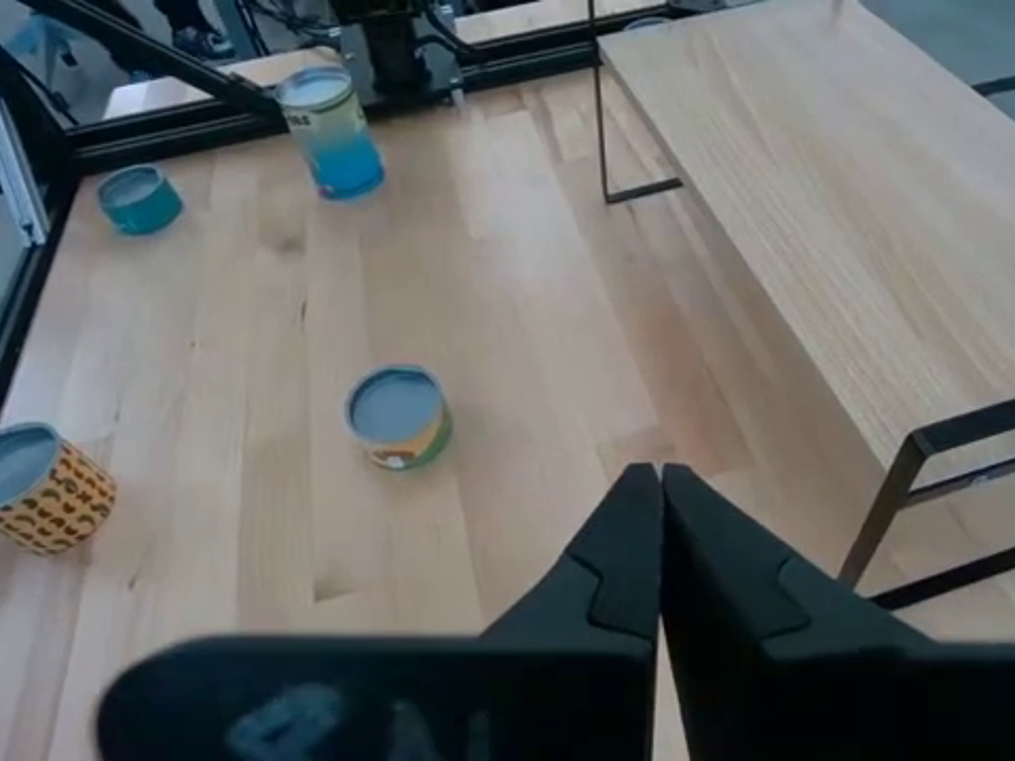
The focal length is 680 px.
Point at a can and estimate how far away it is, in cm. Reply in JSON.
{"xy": [316, 94], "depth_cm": 58.4}
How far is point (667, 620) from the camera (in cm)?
9.1
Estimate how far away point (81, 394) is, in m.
0.522
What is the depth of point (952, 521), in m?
0.405
